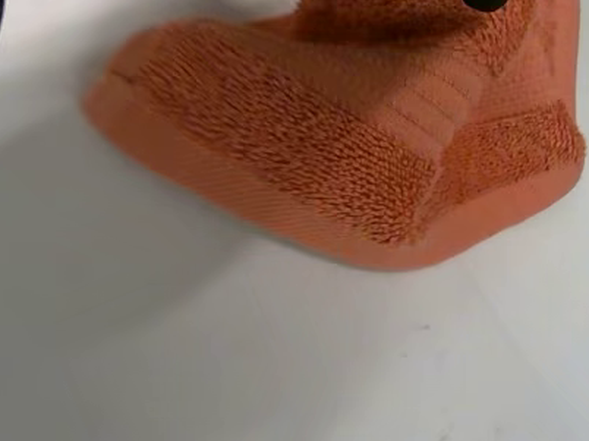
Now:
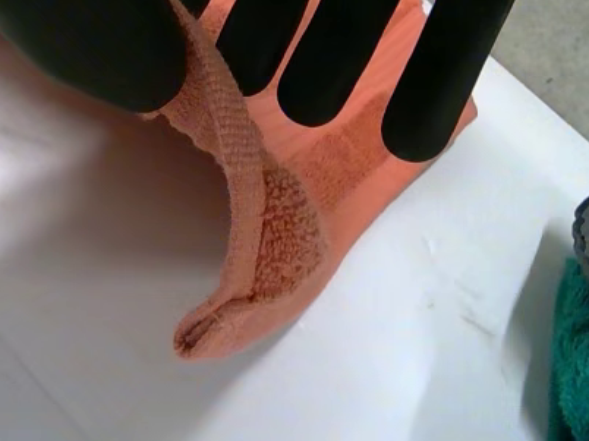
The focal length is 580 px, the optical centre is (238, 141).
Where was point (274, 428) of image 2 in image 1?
[526, 235]
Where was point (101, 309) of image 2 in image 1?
hidden
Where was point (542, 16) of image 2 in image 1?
out of view
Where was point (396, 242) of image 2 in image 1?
out of view
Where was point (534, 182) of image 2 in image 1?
out of view
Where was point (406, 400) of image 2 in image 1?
out of view
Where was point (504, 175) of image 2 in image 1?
out of view
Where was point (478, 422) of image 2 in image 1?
out of view
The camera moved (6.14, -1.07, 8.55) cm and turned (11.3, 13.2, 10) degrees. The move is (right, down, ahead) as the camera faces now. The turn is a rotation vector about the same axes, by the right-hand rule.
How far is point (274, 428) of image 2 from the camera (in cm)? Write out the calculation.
In image 1: (526, 235)
Lens distortion: small
Corrected for the turn = (526, 235) rotated by (-11.3, -13.2, -10) degrees = (403, 305)
Parallax in x = 403 − 274 = 129 px
Pixels from centre = 403 − 238 = 165 px
Depth = (focal length × move right − pixels from centre × move ahead) / parallax = (580 × 6.14 − 165 × 8.55) / 129 = (3561.2 − 1410.75) / 129 = 2150.45 / 129 = 16.7 cm
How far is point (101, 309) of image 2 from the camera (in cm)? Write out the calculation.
In image 1: hidden, so can't triangulate
Depth by eye ≈ 15.7 cm
